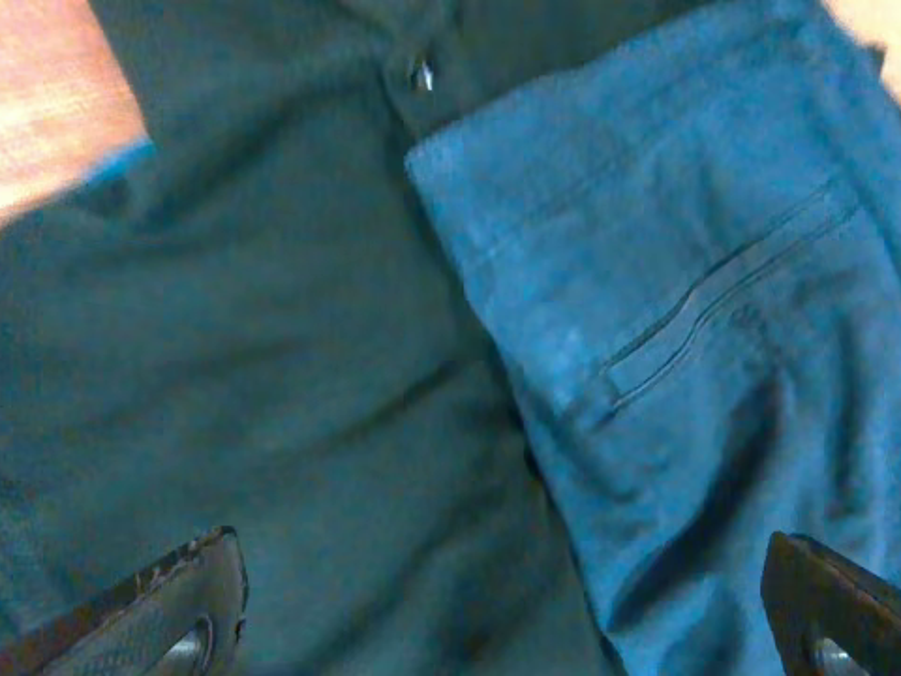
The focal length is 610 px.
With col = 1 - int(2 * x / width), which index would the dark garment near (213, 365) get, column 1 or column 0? column 1
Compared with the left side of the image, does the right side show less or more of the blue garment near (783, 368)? more
